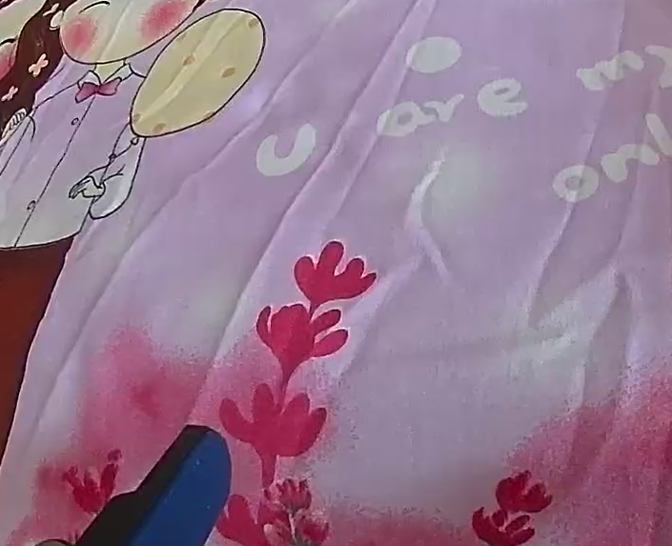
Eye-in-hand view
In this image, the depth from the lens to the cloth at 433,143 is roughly 17.7 cm.
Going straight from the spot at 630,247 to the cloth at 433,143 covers 6.8 cm.
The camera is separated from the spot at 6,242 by 22.4 cm.
